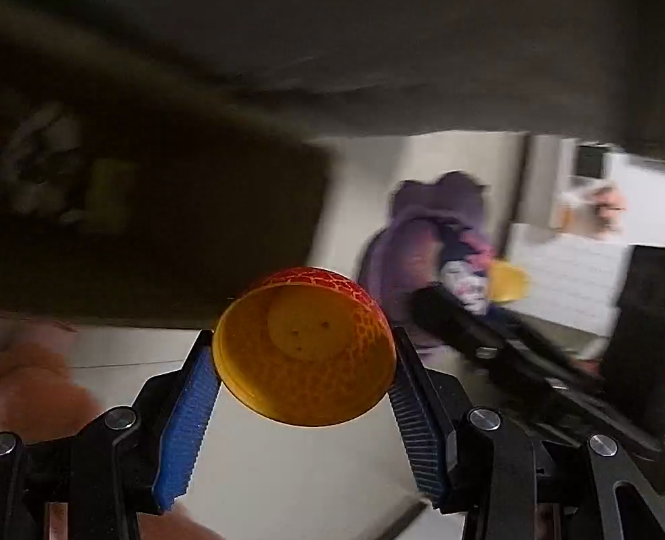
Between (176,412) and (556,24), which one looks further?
(556,24)

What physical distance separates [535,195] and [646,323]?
253.2 cm

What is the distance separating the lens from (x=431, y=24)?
0.157m

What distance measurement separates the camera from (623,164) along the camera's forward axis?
203.3 cm

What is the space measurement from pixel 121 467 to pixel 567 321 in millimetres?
2617

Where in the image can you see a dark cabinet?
(661,336)

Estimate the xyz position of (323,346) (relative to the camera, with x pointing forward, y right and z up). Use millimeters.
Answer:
(139, -3, -26)

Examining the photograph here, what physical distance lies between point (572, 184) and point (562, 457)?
265.1 cm

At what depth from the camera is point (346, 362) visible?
0.136 m

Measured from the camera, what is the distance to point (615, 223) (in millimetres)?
2053

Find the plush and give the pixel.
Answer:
[431, 241]

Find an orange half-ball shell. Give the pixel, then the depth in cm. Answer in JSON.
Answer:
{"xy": [306, 346], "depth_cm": 13.9}

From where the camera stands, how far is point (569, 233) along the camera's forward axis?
2.241 metres

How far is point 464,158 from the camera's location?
1.767 meters

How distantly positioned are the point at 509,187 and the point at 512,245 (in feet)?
1.196

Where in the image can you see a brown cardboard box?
(45, 153)

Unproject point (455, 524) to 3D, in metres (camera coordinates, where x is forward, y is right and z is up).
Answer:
(2.546, 0.919, -1.868)

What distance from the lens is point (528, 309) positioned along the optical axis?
238.7 centimetres

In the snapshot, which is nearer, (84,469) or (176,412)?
(84,469)

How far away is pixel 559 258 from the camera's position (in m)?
2.263

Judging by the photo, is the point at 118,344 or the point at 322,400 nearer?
the point at 322,400
